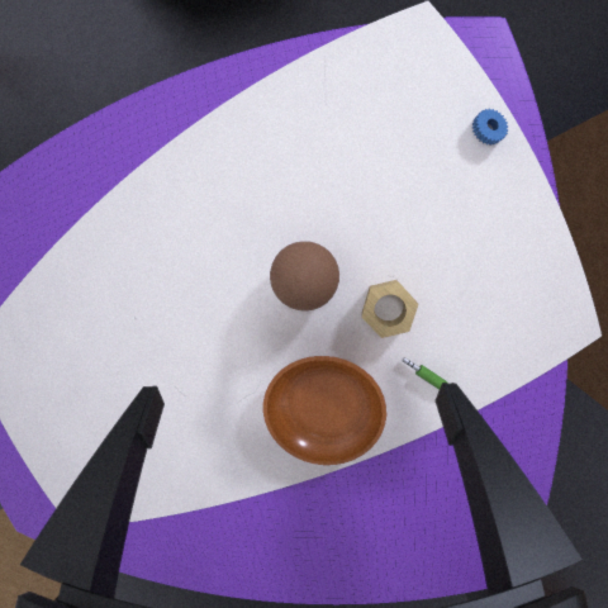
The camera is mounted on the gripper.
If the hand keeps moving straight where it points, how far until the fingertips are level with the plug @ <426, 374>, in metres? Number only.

0.078

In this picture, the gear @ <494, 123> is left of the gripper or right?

right

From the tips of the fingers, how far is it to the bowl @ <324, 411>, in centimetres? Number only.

14.0

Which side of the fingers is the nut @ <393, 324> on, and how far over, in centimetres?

right by 6.1

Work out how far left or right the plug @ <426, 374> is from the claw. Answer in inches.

right by 3.4

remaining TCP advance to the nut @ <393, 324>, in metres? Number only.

0.093

